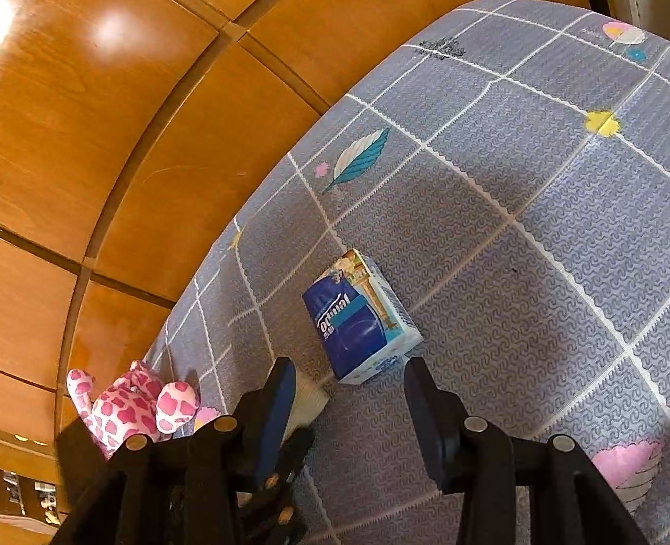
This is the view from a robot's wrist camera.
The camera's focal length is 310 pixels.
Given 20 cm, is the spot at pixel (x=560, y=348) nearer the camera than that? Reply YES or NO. YES.
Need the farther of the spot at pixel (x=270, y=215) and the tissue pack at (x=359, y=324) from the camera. The spot at pixel (x=270, y=215) is the more distant one.
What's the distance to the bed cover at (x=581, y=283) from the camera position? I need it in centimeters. Somewhere near 12.3 cm.
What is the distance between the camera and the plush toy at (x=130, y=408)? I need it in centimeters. The camera is 27.4 cm from the plush toy at (x=130, y=408).
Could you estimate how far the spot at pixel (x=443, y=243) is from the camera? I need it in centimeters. It's about 18.9 cm away.
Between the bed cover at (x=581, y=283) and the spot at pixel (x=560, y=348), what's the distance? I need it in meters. About 0.036 m.
